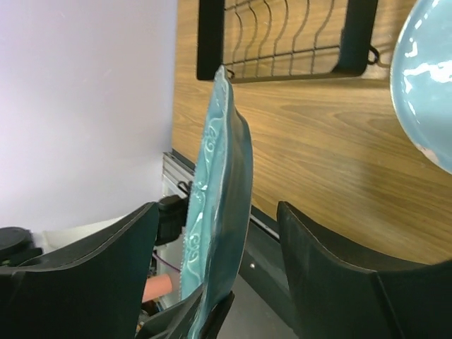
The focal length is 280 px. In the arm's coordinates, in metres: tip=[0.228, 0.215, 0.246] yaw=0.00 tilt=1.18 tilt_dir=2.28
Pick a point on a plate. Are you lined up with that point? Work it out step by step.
Plate: pixel (421, 66)
Going straight down, the gripper lands at: (419, 177)
Offset right in the image ≈ 0.002 m
Offset up in the image ≈ 0.103 m
Image right, in the arm's axes = (cos(yaw), sin(yaw)) = (cos(0.00), sin(0.00)) = (1.000, 0.000)
Image up, in the arm's axes = (-sin(yaw), cos(yaw)) = (0.000, 1.000)
Move = offset right × image right + offset up × image up = 0.002 × (1.000, 0.000) + 0.103 × (0.000, 1.000) = (0.002, 0.103) m
Goal = tip + move = (0.228, 0.215) + (0.002, 0.103) = (0.230, 0.318) m
Distance to move = √(0.002² + 0.103²) = 0.103 m
Lined up (within 0.02 m)? 0.103 ≥ 0.02, so no
